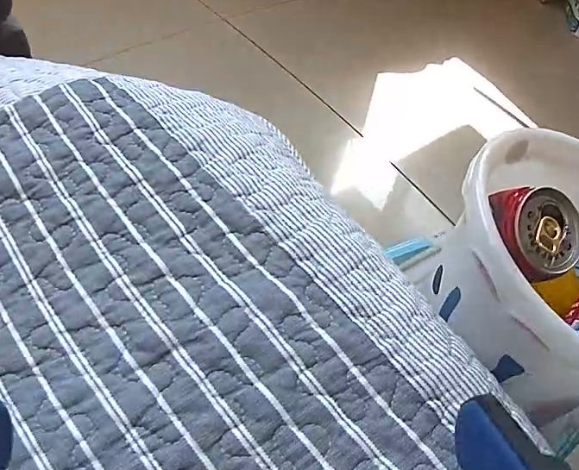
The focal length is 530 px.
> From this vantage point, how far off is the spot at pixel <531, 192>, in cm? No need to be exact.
25 cm.
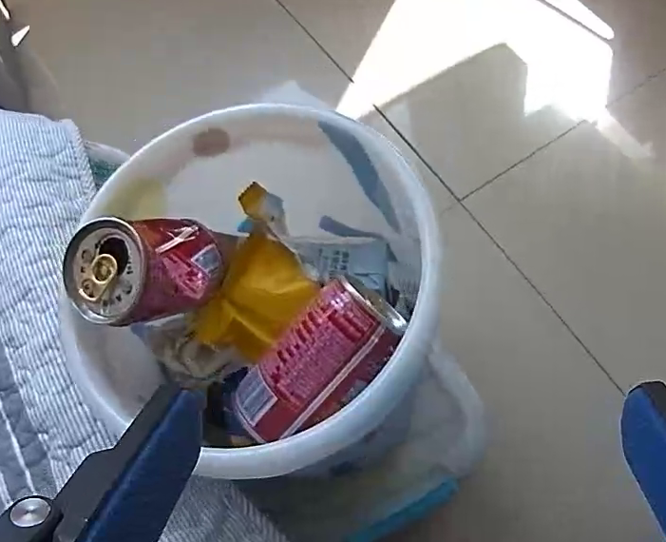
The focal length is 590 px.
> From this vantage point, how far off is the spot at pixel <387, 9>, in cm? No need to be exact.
75 cm.
